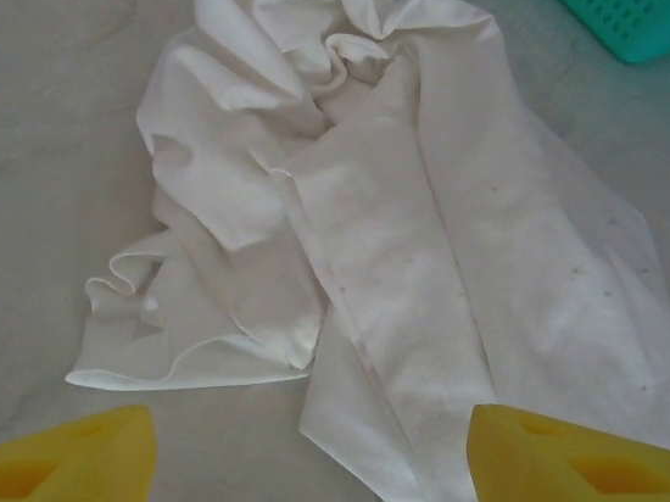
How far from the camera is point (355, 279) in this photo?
0.194 m

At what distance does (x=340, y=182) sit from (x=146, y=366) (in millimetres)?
114

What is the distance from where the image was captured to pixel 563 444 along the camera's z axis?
0.075 metres

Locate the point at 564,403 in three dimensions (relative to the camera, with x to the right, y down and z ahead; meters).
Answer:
(0.082, 0.055, 0.174)

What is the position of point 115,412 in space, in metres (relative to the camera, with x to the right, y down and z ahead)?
(-0.040, 0.029, 0.084)

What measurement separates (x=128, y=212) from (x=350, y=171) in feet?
0.373

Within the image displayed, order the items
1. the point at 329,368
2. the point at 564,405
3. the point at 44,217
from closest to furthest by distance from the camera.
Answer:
the point at 564,405 < the point at 329,368 < the point at 44,217

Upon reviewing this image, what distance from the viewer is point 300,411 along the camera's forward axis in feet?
0.692

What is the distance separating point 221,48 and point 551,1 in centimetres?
34.6

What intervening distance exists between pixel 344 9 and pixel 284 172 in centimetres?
9.5

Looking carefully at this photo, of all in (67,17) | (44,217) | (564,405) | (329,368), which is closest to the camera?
(564,405)

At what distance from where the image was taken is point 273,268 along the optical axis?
0.203 metres

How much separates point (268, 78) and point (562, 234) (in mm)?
143

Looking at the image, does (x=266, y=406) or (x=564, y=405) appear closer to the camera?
(x=564, y=405)

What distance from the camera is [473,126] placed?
0.207 m

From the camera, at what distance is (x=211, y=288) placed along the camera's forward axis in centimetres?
20.0

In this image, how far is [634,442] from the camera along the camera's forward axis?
0.245 ft

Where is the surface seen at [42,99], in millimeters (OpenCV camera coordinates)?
(-160, -83, 250)

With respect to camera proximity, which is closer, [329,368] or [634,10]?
[329,368]

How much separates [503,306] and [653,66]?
0.361m

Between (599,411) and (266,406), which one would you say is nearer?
(599,411)

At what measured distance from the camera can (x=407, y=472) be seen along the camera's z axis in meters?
0.183

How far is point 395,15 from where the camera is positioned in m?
0.229
